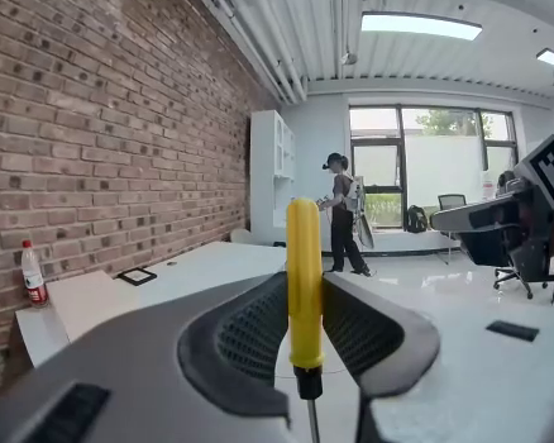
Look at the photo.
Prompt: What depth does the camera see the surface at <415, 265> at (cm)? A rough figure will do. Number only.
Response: 226

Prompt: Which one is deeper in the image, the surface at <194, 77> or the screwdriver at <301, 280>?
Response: surface at <194, 77>

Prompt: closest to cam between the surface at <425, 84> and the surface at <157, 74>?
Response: surface at <157, 74>

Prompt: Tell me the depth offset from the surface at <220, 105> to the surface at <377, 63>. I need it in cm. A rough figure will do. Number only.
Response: 52

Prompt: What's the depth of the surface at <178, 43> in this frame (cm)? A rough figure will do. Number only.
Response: 80

